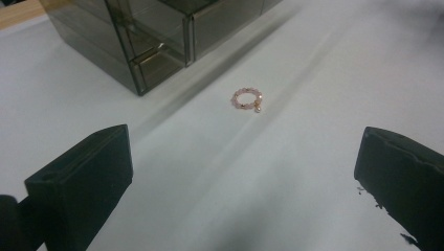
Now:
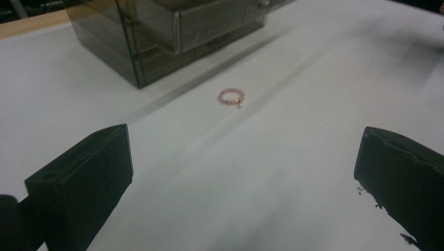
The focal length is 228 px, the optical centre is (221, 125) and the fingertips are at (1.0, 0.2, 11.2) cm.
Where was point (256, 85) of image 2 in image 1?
[273, 82]
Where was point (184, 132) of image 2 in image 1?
[199, 147]
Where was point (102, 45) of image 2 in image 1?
[89, 45]
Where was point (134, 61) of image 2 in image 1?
[132, 65]
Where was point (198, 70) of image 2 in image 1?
[205, 67]
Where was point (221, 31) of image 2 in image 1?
[238, 28]
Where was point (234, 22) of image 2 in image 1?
[252, 14]
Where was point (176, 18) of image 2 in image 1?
[190, 22]
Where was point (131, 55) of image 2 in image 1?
[127, 60]
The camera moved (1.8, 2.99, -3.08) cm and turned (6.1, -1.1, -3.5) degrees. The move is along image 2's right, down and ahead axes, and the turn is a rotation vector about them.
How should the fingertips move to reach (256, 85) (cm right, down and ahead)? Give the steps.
In image 1: (273, 82)
Lens distortion: small
With the camera's turn undone = (273, 82) rotated by (-6.1, 1.1, 3.5) degrees = (279, 110)
Shift in y = 110 - 85 = 25 px
Pixels from centre = 110 - 125 = -15 px
Depth = (focal length * move down - pixels from centre * move ahead) / shift = (228 * 2.99 - (-15) * (-3.08)) / 25 = (681.72 - 46.2) / 25 = 635.52 / 25 = 25.4 cm
Right of the camera = (x - centre x) * depth / focal length = (256 - 221) * 25.4 / 228 = 3.9 cm
Down from the camera = (y - centre y) * depth / focal length = (85 - 125) * 25.4 / 228 = -4.5 cm
Offset = (right, down, depth) - fingertips = (3.9, -4.5, 25.4) - (1.0, 0.2, 11.2) = (2.9, -4.7, 14.2) cm
Is that point where the fingertips would close? no
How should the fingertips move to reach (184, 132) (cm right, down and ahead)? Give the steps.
In image 1: (199, 147)
Lens distortion: small
With the camera's turn undone = (199, 147) rotated by (-6.1, 1.1, 3.5) degrees = (201, 170)
Shift in y = 170 - 132 = 38 px
Pixels from centre = 170 - 125 = 45 px
Depth = (focal length * move down - pixels from centre * move ahead) / shift = (228 * 2.99 - 45 * (-3.08)) / 38 = (681.72 - (-138.6)) / 38 = 820.32 / 38 = 21.6 cm
Right of the camera = (x - centre x) * depth / focal length = (184 - 221) * 21.6 / 228 = -3.5 cm
Down from the camera = (y - centre y) * depth / focal length = (132 - 125) * 21.6 / 228 = 0.7 cm
Offset = (right, down, depth) - fingertips = (-3.5, 0.7, 21.6) - (1.0, 0.2, 11.2) = (-4.5, 0.5, 10.4) cm
Is that point where the fingertips would close? no
